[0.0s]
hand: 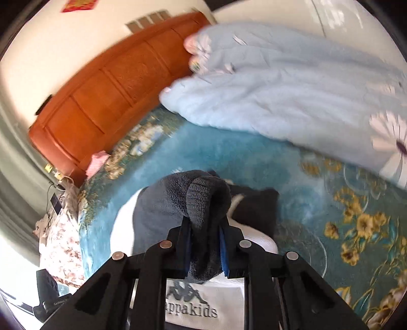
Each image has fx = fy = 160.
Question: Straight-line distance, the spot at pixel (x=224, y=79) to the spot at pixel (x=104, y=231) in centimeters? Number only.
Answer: 65

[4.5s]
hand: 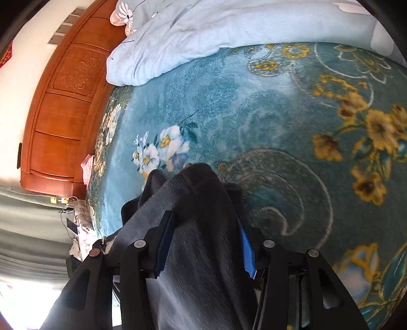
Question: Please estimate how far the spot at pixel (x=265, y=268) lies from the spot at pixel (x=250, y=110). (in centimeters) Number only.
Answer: 15

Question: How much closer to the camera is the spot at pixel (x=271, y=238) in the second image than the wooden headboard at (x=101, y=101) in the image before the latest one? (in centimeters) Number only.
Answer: 65

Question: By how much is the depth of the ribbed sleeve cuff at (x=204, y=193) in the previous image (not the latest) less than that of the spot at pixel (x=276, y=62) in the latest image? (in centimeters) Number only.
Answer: 3

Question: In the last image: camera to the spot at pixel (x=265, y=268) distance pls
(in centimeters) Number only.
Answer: 6

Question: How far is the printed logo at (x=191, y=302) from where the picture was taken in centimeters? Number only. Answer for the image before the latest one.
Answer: 18

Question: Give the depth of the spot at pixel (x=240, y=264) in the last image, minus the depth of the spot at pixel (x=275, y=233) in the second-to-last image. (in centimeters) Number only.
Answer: -11

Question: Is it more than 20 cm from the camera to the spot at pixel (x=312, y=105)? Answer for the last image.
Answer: no

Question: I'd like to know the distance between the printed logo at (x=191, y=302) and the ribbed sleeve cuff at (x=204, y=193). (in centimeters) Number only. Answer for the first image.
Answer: 20

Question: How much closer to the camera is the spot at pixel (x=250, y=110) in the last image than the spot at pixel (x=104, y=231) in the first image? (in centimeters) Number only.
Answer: 26

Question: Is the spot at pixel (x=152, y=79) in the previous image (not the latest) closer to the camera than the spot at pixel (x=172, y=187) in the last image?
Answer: no

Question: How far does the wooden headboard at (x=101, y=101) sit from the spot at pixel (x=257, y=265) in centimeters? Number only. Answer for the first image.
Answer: 111

